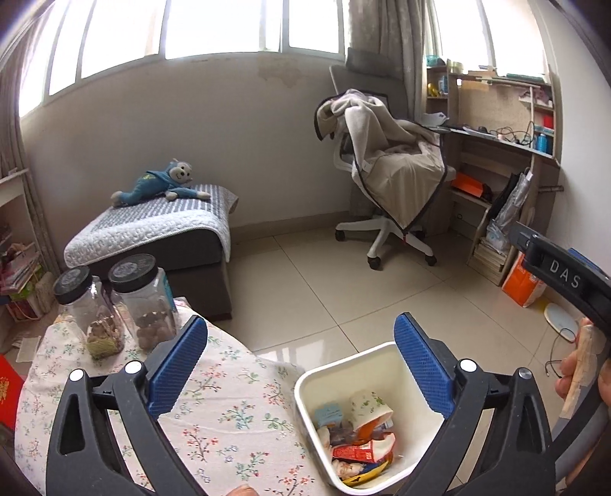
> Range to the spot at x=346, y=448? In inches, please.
12.9 inches
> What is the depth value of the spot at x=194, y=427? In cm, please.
24.0 centimetres
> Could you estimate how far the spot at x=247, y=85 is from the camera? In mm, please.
940 millimetres
